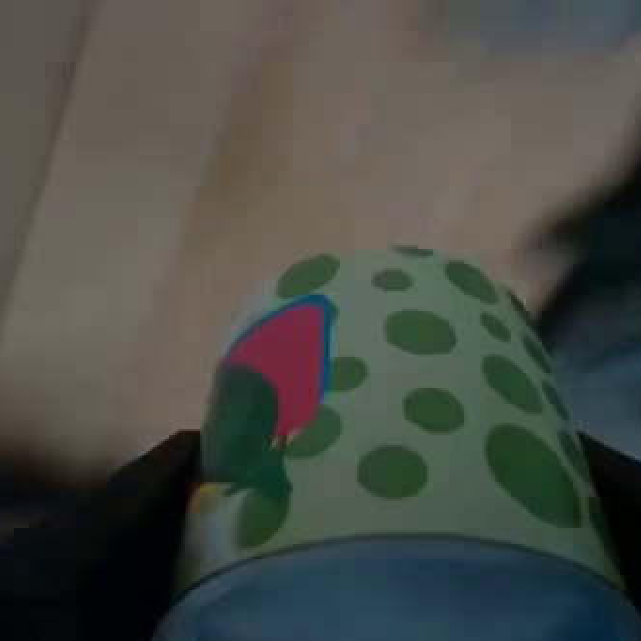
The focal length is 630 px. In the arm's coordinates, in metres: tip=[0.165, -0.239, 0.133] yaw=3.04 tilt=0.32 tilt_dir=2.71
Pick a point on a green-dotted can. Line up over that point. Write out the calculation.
Green-dotted can: pixel (377, 389)
Spot straight below the gripper: (386, 464)
Offset right in the image ~ -0.009 m
Offset up in the image ~ 0.024 m
Image right, in the arm's axes = (cos(yaw), sin(yaw)) = (cos(3.04), sin(3.04)) = (-0.995, 0.101)
Image up, in the arm's axes = (-sin(yaw), cos(yaw)) = (-0.101, -0.995)
Move = offset right * image right + offset up * image up = -0.009 * (-0.995, 0.101) + 0.024 * (-0.101, -0.995) = (0.007, -0.025) m
Target = tip + move = (0.165, -0.239) + (0.007, -0.025) = (0.172, -0.264) m
Length of the move = sqrt(0.007**2 + (-0.025)**2) = 0.026 m
Lined up before the move (within 0.02 m)? 0.026 >= 0.02, so no
